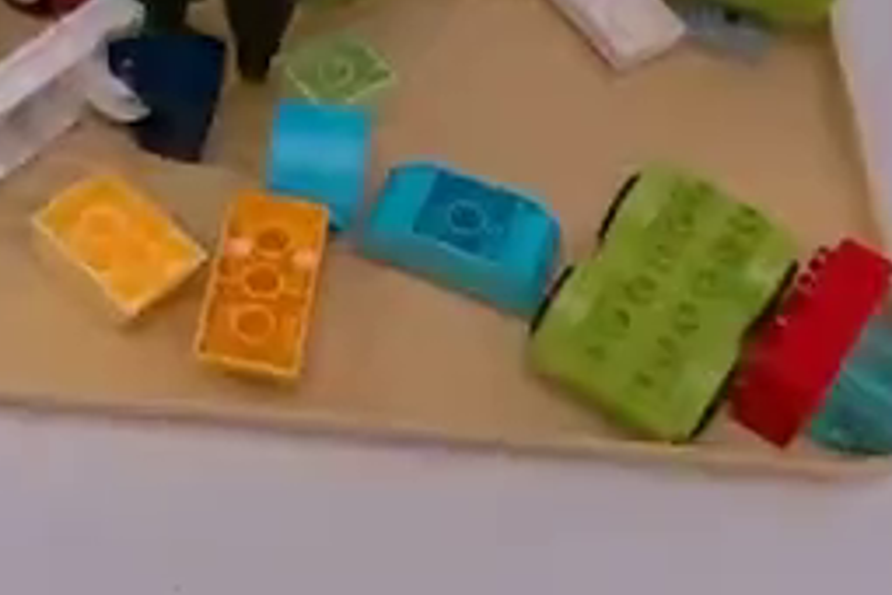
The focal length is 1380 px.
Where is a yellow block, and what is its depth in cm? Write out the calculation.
Location: (106, 232)
Edge pixels: (81, 276), (153, 205)
Apparent size = √((153 − 81)² + (276 − 205)²) = 101 px
Actual size ≈ 3.3 cm
Depth = focal length × actual size ÷ apparent size = 1380 × 3.3 ÷ 101 = 45.1 cm
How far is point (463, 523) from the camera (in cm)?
40.9
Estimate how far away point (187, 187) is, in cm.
47.3
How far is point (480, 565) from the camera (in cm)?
40.1
